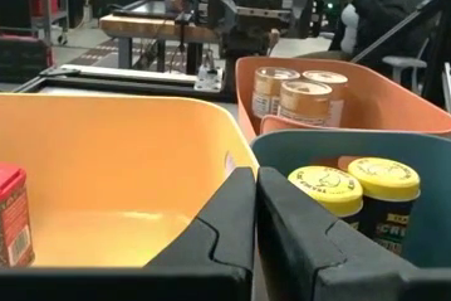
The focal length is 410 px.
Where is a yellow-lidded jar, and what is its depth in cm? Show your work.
Position in the image: (333, 188)
Edge pixels: (305, 167), (361, 209)
Size in the image = √((361 - 305)² + (209 - 167)²) = 70 px
Real size ≈ 4.6 cm
Depth = focal length × real size / size in the image = 410 × 4.6 / 70 = 26.9 cm
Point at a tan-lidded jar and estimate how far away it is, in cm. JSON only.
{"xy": [269, 77], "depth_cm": 53.6}
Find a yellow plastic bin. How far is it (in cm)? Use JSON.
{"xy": [126, 158], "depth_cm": 39.1}
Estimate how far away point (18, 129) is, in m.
0.366
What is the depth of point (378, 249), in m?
0.064
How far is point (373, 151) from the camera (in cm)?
34.5
